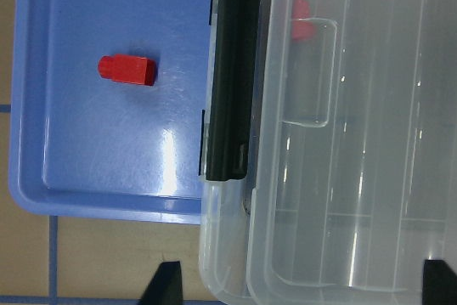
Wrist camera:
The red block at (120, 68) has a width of 1.2 inches.
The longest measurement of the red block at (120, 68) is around 2.5 inches.
